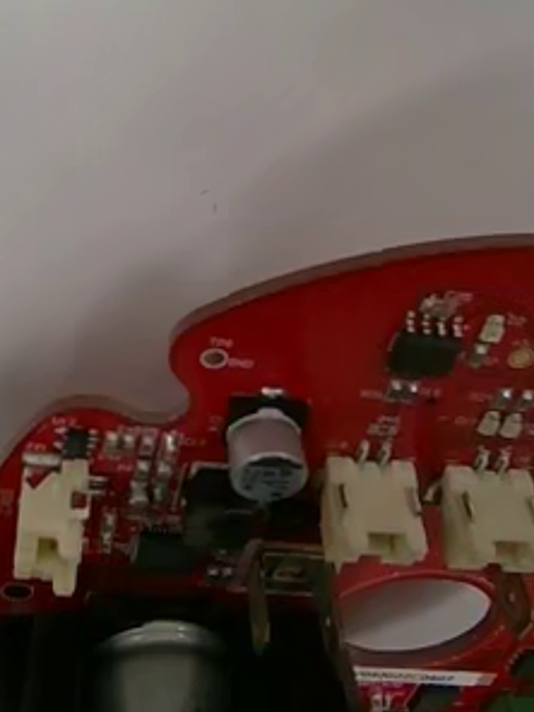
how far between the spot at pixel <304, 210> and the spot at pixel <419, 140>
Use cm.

1.6cm

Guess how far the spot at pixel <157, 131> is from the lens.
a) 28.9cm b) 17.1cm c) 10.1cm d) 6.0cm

c

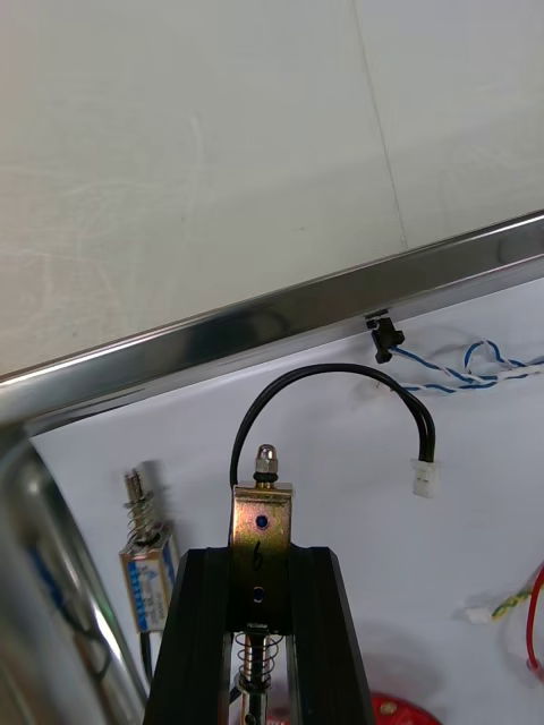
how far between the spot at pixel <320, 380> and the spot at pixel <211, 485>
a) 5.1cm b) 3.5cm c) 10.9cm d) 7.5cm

a

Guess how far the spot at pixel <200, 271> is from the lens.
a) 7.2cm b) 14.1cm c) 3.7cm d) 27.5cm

b

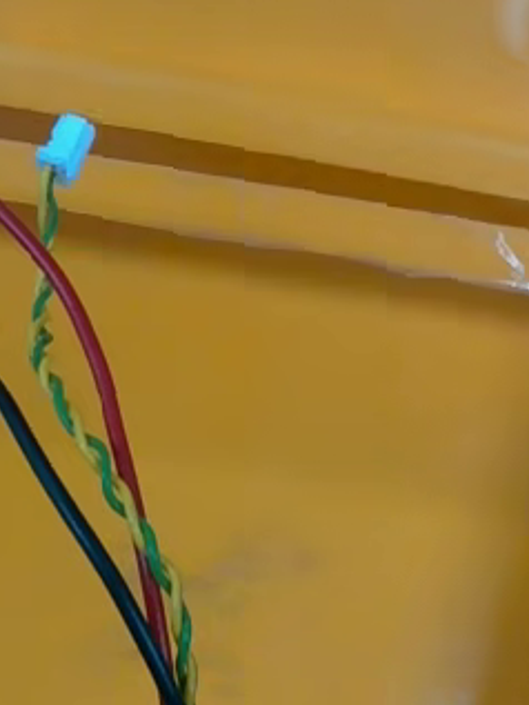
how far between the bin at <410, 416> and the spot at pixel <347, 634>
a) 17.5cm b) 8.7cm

b

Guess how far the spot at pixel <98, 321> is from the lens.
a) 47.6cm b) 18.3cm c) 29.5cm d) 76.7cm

c

